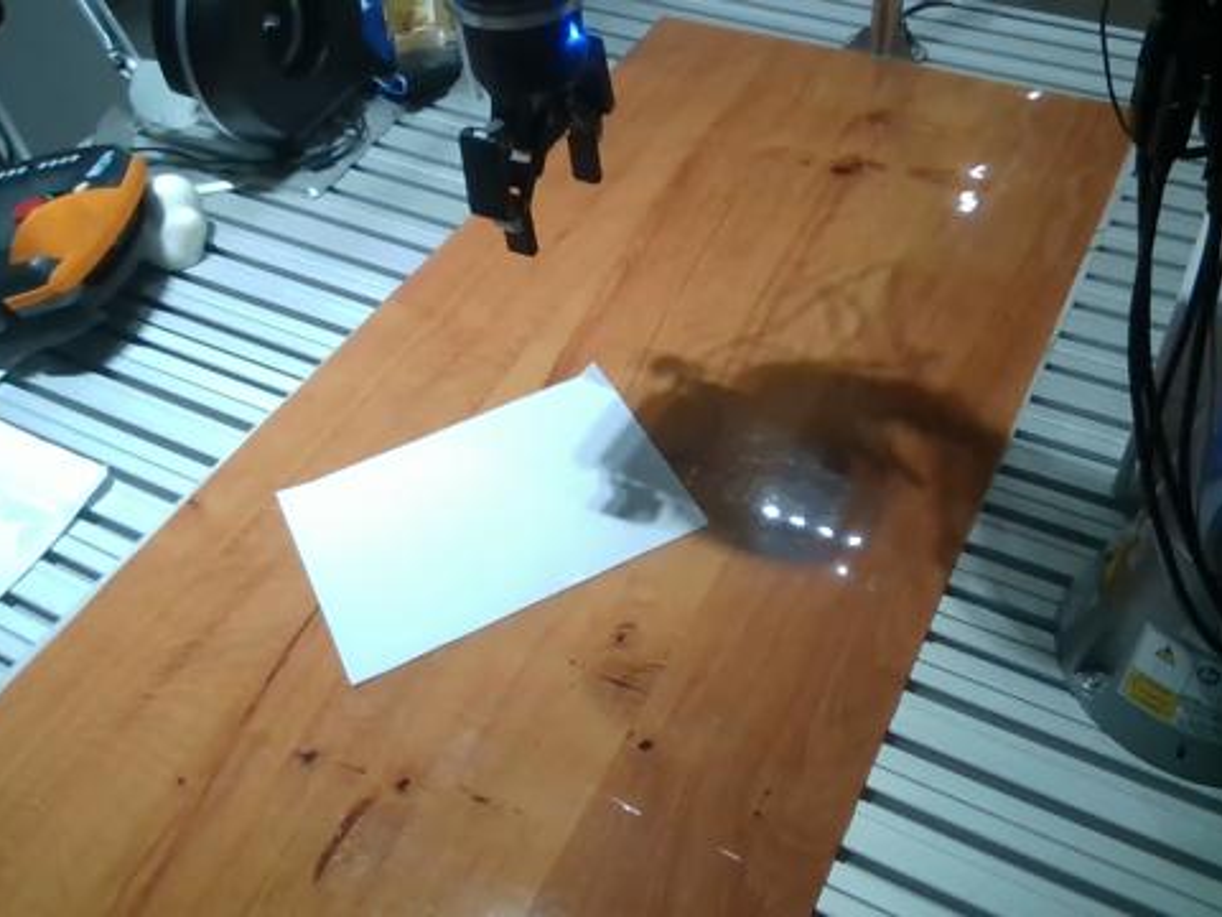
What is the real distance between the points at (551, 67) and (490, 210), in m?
0.099
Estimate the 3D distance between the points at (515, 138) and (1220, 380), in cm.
44.9
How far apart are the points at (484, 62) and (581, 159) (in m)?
0.141
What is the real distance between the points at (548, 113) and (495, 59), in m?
0.054
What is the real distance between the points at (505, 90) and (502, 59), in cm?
2.1
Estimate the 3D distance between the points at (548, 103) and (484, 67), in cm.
5.5
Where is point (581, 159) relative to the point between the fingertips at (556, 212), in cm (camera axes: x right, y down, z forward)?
1.7, -4.2, 1.3
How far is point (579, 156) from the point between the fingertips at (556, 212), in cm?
4.7
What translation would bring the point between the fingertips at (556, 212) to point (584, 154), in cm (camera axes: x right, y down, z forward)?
1.9, -4.4, 0.8
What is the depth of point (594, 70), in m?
0.804
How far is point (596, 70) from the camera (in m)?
0.808
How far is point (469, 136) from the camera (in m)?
0.730
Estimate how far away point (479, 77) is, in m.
0.736
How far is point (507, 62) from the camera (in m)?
0.713
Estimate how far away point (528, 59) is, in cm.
71.2
